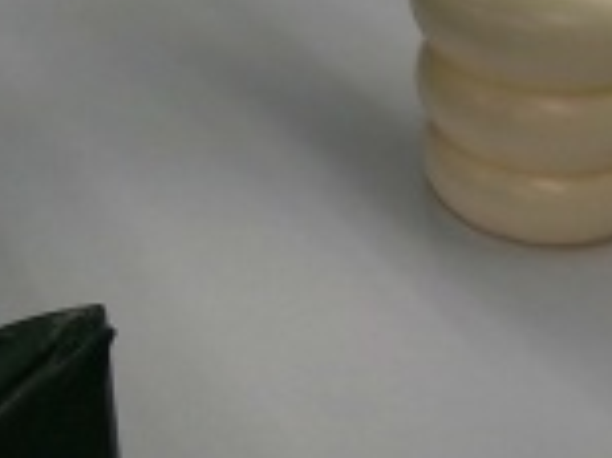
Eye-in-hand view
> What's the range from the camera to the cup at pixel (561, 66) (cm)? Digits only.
26.5
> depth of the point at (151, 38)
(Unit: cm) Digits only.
49.4
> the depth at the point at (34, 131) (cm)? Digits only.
43.7
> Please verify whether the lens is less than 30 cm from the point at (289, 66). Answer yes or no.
No
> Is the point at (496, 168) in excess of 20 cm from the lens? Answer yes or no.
Yes
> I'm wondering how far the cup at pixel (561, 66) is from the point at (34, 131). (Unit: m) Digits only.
0.265
